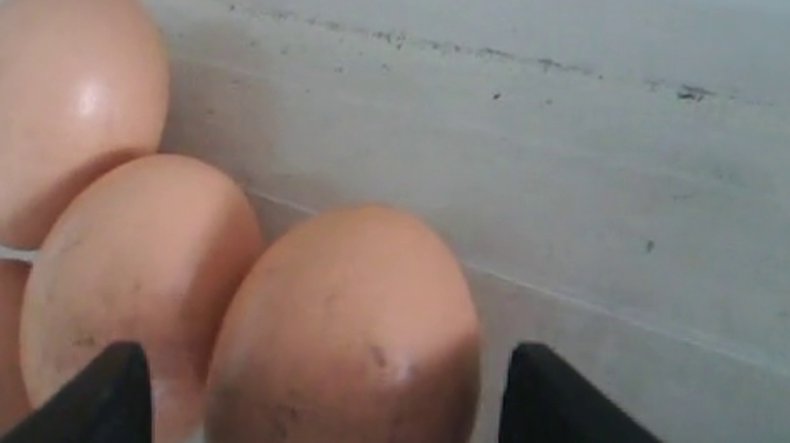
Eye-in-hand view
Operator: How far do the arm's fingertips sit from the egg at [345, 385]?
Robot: 0.9 centimetres
